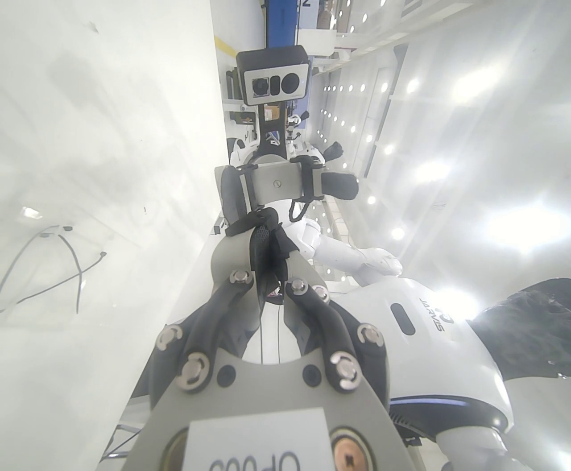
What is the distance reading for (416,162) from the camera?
4.305 meters

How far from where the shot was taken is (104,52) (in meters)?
0.230

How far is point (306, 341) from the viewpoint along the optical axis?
0.263 feet

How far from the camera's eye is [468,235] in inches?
138.35

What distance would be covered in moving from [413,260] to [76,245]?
5430mm

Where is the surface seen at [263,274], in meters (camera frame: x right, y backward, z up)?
(-0.007, -0.119, -0.024)

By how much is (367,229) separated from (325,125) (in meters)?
3.322

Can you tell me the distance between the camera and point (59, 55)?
185 mm

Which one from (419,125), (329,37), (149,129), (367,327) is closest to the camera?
(367,327)

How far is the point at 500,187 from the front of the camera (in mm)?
3106

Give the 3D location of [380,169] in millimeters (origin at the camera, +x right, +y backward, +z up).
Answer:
(2792, -5239, 1702)

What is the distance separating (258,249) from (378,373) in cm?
7.8

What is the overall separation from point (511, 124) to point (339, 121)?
381.6 centimetres

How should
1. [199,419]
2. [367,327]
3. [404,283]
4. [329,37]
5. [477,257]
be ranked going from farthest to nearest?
1. [329,37]
2. [477,257]
3. [404,283]
4. [367,327]
5. [199,419]

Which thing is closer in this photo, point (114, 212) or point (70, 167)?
point (70, 167)

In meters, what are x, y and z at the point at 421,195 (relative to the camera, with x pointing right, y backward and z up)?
(3.128, -4.233, 0.815)

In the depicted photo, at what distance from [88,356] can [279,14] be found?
6309 mm

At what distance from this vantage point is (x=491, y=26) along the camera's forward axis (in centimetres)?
310.8

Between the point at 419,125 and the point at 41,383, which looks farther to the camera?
the point at 419,125

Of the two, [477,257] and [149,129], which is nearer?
[149,129]

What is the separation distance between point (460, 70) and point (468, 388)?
534.5cm

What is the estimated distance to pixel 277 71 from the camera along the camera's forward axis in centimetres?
18.1

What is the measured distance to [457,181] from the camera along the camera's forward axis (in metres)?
3.626
